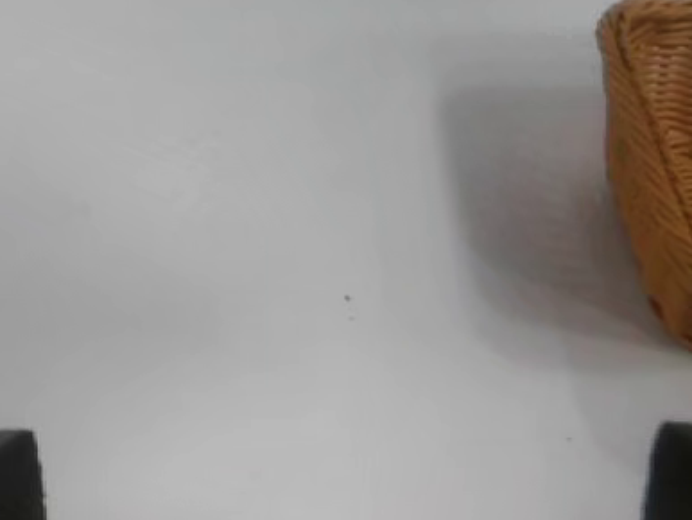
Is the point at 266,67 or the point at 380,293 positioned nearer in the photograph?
the point at 380,293

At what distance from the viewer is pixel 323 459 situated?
1.296 ft

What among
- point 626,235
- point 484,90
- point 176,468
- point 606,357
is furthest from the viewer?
point 484,90

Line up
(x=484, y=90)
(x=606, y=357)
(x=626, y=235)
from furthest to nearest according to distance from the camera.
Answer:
(x=484, y=90)
(x=626, y=235)
(x=606, y=357)

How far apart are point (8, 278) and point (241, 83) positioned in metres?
0.184

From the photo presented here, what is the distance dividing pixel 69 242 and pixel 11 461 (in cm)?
37.0

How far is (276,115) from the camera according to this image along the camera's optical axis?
53.9 centimetres

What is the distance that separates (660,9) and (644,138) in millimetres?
102

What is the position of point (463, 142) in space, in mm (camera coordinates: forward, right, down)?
(534, 67, -67)

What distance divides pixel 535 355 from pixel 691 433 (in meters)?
0.329

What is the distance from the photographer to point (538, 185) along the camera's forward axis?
51.4 cm

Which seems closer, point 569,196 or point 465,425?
point 465,425

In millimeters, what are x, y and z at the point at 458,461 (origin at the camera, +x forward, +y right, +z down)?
(399, 49, 88)

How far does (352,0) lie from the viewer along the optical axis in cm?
61.4

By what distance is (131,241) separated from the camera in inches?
18.49

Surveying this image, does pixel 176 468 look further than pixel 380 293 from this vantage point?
No

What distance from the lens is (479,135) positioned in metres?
0.538

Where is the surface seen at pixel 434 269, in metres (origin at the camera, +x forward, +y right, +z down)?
(0.470, 0.045, 0.005)

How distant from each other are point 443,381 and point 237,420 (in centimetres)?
9.6

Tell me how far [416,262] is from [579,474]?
135 mm

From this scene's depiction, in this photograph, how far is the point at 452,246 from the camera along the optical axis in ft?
1.580

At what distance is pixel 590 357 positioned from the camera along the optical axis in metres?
0.440

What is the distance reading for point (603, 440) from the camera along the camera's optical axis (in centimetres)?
41.1
